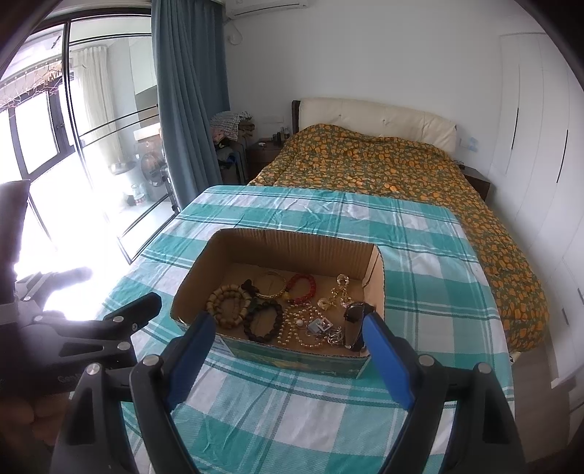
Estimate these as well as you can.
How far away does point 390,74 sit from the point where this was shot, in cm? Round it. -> 150 centimeters
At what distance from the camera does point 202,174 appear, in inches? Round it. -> 70 inches
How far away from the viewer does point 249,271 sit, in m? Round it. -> 0.44 meters
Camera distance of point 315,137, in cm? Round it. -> 184 centimeters
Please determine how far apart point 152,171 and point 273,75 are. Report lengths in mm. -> 1685 millimeters
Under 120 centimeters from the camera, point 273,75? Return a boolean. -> false
